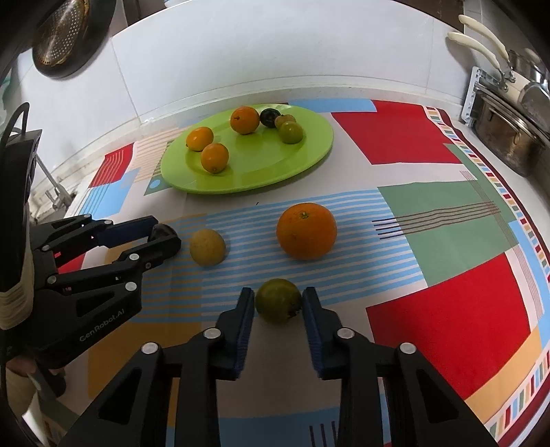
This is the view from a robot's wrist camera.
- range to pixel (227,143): 26 centimeters
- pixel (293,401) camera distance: 10 centimeters
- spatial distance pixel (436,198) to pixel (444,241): 6 centimeters
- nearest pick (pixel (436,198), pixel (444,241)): Pixel (444,241)
